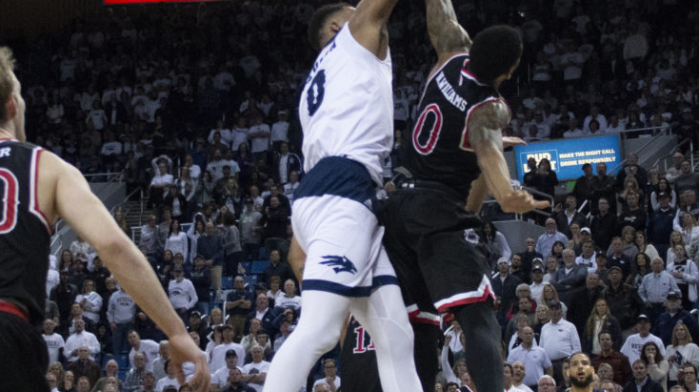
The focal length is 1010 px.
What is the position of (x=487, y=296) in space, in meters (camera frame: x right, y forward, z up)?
(0.68, 5.00, -0.49)

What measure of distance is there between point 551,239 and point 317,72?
42.5 ft

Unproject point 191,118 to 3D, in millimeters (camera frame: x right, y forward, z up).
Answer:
(-4157, 26692, 2034)

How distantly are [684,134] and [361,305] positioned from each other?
58.9 feet

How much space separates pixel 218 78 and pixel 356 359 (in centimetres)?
2256

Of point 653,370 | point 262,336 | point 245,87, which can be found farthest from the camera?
point 245,87

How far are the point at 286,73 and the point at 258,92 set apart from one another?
991 mm

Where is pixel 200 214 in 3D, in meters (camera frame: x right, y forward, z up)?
(-3.10, 21.02, -0.38)

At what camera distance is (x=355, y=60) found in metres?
5.29

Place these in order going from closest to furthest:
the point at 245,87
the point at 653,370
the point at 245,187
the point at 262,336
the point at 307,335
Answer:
the point at 307,335, the point at 653,370, the point at 262,336, the point at 245,187, the point at 245,87

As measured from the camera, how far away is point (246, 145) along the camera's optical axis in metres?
23.7

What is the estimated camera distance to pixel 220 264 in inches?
806

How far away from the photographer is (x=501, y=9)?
87.7 ft

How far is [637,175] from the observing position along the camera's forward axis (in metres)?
19.0

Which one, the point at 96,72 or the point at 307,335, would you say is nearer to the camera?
the point at 307,335

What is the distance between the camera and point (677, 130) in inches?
847

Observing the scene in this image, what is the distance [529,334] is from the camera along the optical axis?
47.2 ft

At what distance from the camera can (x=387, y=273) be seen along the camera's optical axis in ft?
16.5

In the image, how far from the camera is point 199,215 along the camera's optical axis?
20971 millimetres

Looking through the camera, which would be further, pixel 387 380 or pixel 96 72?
pixel 96 72

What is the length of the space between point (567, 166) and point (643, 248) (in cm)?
597

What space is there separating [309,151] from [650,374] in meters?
9.74

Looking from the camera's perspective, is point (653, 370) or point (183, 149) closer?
point (653, 370)
